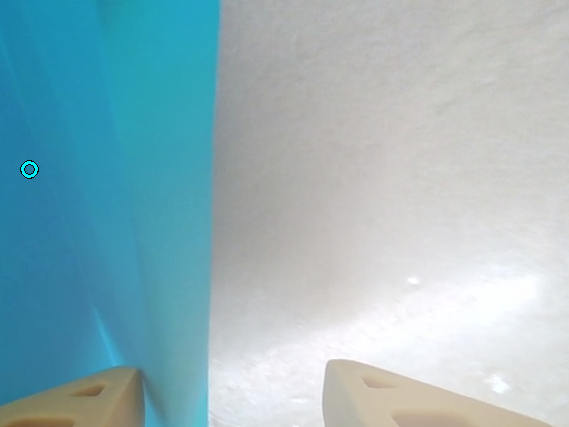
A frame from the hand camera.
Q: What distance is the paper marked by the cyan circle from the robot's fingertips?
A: 6.8 centimeters.
